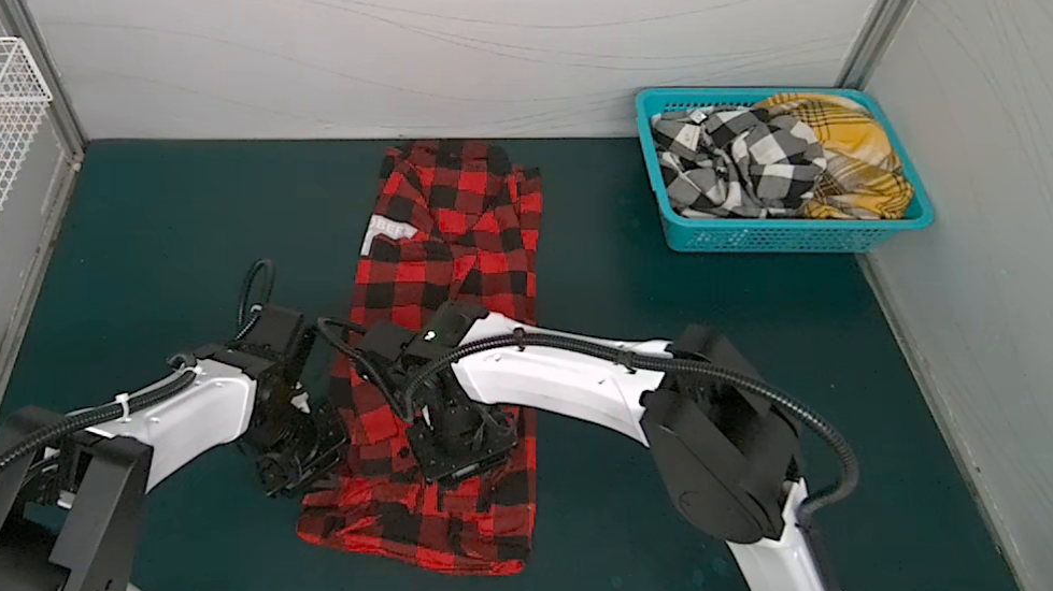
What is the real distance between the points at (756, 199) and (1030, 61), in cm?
33.4
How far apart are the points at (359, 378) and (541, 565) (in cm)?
28.9
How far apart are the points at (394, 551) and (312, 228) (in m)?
0.453
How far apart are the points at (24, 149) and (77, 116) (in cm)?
49.5
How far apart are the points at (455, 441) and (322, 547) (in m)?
0.206
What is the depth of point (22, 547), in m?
0.458
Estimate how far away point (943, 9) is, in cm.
101.9
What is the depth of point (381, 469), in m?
0.889
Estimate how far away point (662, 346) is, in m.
0.564
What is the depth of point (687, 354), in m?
0.549
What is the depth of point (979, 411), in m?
0.955
